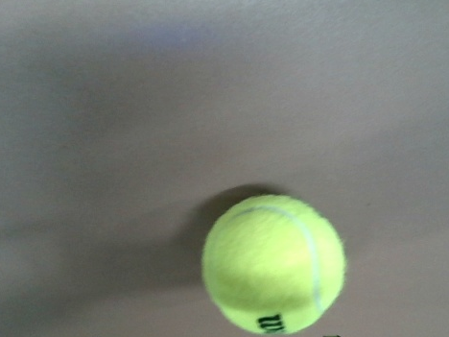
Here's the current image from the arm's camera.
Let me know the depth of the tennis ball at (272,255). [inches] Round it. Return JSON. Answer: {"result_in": 6}
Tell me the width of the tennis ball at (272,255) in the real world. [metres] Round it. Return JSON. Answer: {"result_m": 0.06}
